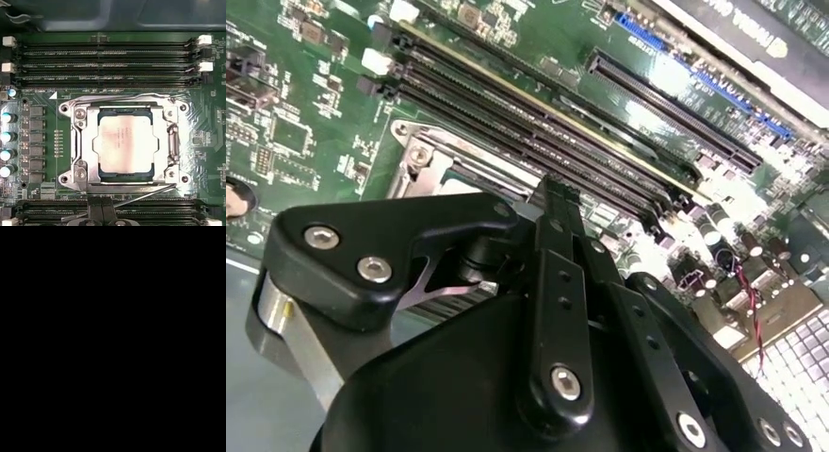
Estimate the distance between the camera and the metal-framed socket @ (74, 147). About 185 mm
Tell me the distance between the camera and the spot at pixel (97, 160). About 183 mm
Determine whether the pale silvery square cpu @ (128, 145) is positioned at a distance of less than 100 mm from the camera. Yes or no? No
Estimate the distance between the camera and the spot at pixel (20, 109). About 186 mm
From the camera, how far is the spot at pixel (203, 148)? About 199 mm
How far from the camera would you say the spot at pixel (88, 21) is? About 187 mm
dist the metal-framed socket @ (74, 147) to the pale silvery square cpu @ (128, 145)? About 41 mm
